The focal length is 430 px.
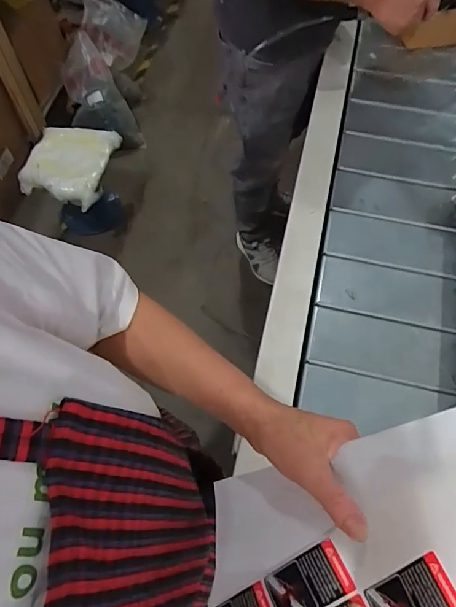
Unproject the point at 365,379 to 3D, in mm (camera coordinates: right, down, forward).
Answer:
(209, 116, 647)

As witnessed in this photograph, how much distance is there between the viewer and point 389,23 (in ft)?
2.533

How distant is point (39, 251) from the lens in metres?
0.305

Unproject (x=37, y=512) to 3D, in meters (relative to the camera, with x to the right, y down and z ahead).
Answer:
(-0.094, 0.103, 0.210)

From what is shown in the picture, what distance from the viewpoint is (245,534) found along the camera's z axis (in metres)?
0.347

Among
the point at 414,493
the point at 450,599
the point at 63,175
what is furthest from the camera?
the point at 63,175

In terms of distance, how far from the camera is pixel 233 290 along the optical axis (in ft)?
5.703

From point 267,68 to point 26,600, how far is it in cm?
102.1

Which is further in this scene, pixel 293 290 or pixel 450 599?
pixel 293 290

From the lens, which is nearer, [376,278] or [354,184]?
[376,278]

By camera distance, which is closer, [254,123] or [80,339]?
[80,339]

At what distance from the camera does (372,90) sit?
94.5 cm

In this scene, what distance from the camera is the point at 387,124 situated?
2.907 ft

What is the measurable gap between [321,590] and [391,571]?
5.7cm

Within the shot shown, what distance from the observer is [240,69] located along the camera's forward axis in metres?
0.940

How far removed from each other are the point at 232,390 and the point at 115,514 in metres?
0.127

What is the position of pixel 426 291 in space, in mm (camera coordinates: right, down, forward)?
(329, -20, 703)

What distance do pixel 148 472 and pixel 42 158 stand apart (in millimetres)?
1431

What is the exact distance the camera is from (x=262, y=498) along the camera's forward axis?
351mm

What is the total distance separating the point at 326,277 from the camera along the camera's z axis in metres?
0.719

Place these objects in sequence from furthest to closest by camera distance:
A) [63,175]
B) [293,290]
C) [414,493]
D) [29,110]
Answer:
[29,110]
[63,175]
[293,290]
[414,493]

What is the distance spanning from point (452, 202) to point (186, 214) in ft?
3.613

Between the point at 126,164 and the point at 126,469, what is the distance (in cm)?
174.0
